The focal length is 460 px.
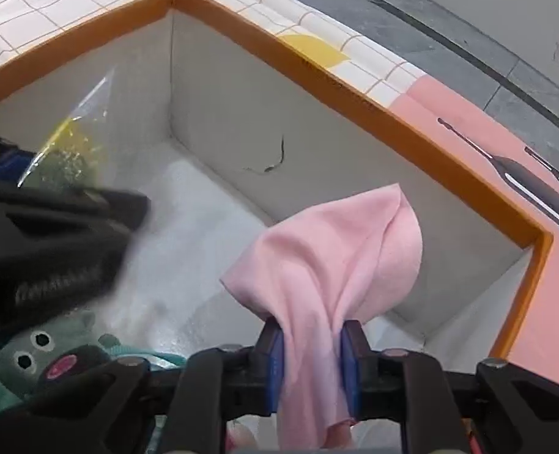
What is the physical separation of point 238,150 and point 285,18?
0.201 metres

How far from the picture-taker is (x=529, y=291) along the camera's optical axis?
5.26 inches

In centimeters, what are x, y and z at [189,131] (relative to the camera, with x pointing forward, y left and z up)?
(26.3, 5.3, 5.6)

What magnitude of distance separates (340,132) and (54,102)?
0.424ft

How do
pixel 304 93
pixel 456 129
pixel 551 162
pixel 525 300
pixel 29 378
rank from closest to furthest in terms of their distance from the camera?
pixel 525 300 < pixel 29 378 < pixel 304 93 < pixel 456 129 < pixel 551 162

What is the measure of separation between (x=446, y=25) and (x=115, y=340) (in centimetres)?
140.2

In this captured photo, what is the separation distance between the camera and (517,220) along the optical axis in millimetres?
157

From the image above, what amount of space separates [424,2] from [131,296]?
57.24 inches

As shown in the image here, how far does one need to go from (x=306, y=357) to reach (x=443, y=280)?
0.092m

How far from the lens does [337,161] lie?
201 millimetres

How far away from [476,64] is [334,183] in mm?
1191

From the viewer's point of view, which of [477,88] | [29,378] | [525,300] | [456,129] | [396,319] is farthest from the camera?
[477,88]

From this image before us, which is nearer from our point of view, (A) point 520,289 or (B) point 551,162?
(A) point 520,289

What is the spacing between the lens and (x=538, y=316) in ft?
0.863

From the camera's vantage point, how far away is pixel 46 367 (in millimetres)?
157

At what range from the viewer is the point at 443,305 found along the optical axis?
8.36 inches

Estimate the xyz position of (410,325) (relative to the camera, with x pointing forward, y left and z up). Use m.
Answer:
(0.239, -0.071, -0.054)

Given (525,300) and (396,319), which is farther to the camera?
(396,319)

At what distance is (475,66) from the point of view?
1.162m

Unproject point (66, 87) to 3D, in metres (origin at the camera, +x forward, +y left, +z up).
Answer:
(0.185, 0.097, 0.062)

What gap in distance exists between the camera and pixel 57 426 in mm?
68

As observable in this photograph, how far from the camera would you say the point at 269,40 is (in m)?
0.184

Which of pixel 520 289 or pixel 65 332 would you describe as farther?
pixel 65 332
